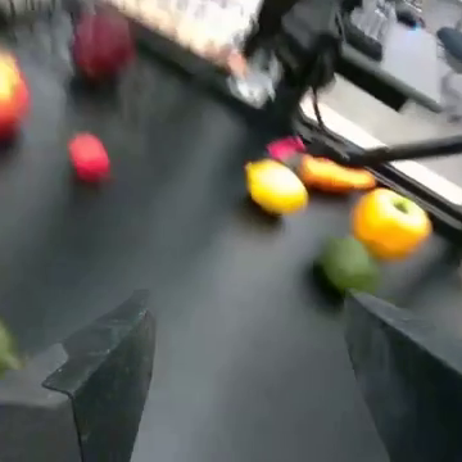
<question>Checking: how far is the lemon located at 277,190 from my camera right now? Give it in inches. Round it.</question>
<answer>About 19 inches.</answer>
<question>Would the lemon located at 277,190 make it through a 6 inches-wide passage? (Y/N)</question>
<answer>Y.</answer>
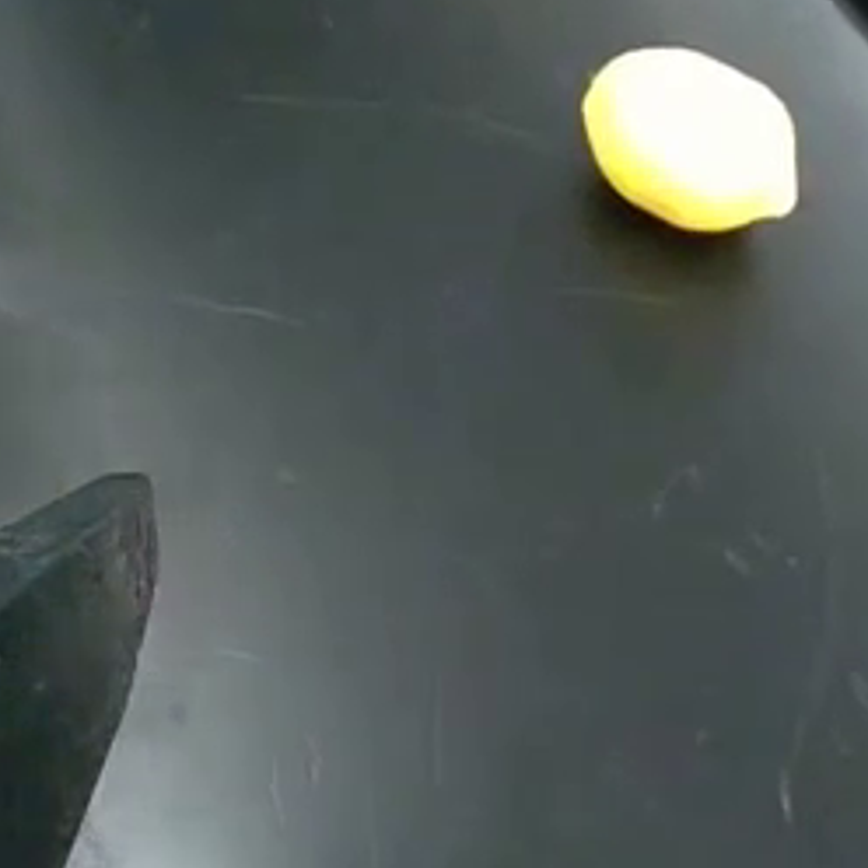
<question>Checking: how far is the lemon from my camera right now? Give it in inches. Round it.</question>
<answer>About 13 inches.</answer>
